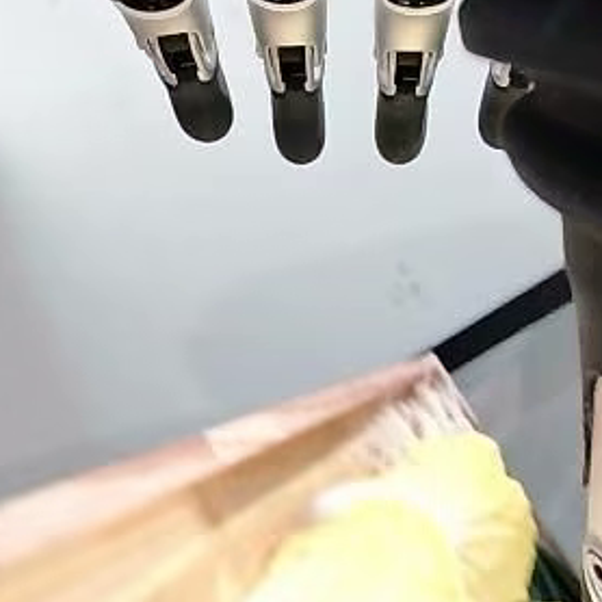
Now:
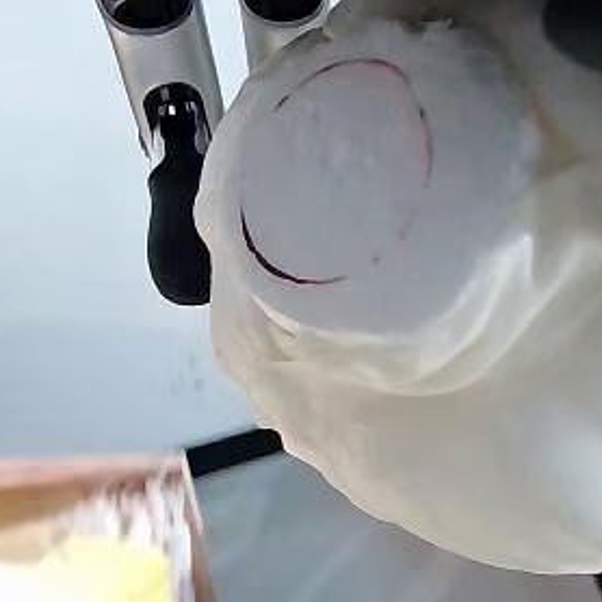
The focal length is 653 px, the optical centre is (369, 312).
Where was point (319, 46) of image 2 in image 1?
moved
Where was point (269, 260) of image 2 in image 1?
moved
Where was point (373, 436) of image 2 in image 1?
moved
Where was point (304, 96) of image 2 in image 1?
moved
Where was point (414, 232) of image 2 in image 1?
out of view
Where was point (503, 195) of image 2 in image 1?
out of view
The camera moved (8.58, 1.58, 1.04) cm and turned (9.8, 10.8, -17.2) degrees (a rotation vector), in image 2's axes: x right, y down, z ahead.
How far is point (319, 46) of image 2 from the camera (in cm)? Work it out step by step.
Match in image 1: it moved, so can't triangulate
Estimated depth ≈ 8.4 cm
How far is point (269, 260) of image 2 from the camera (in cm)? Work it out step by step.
Match in image 1: it moved, so can't triangulate
Estimated depth ≈ 8.3 cm
